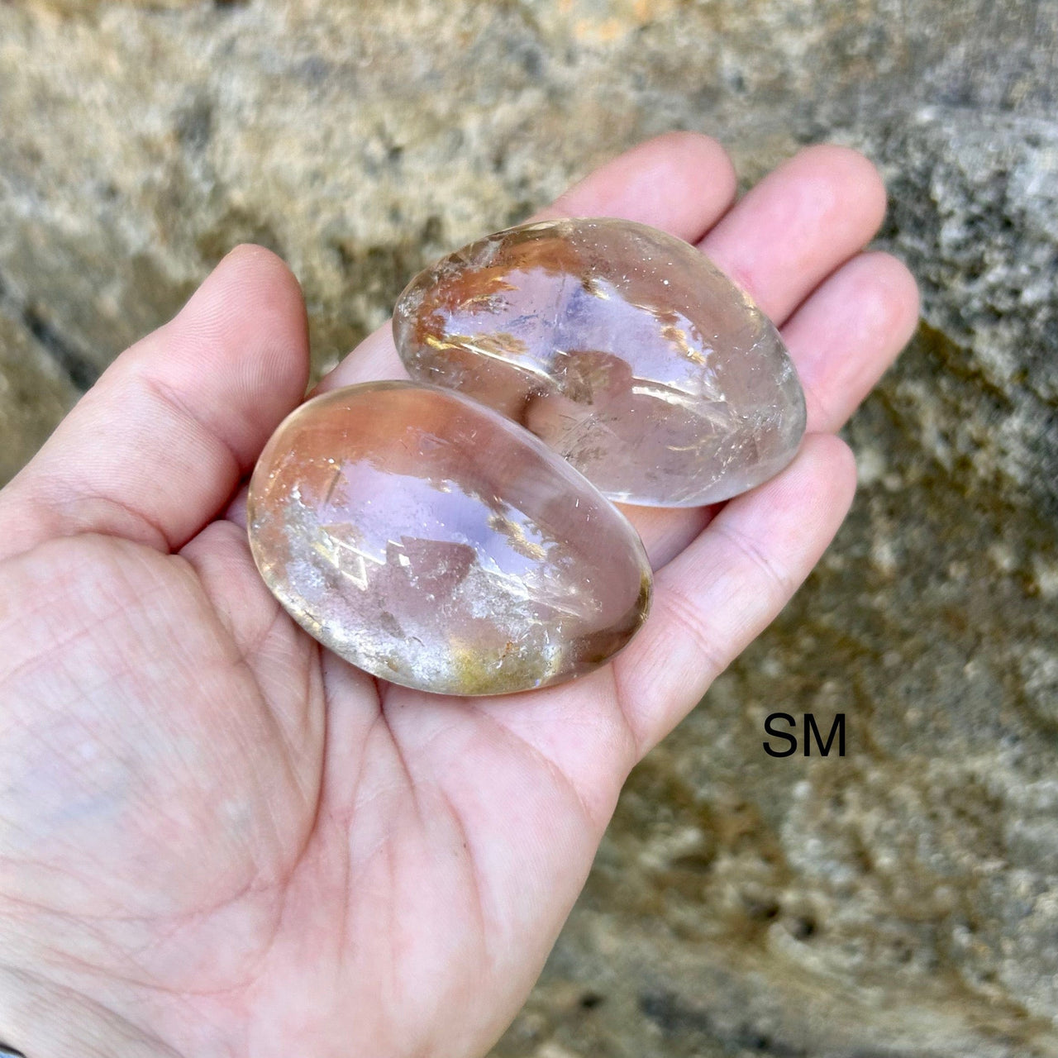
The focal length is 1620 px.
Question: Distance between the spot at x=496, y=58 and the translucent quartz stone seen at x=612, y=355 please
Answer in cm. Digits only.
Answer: 7.5

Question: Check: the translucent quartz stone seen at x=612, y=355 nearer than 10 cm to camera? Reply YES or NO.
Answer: NO

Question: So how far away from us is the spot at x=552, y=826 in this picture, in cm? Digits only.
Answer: 21.5

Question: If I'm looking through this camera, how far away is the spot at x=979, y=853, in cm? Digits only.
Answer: 26.2

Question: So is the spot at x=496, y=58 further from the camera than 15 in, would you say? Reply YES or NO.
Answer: NO

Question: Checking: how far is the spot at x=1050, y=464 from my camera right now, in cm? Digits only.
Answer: 25.0

